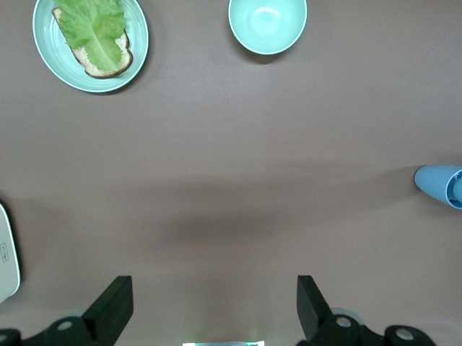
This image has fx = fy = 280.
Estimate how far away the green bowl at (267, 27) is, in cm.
49.8
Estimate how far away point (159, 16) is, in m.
0.52
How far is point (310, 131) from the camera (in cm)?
57.5
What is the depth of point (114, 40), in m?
0.51
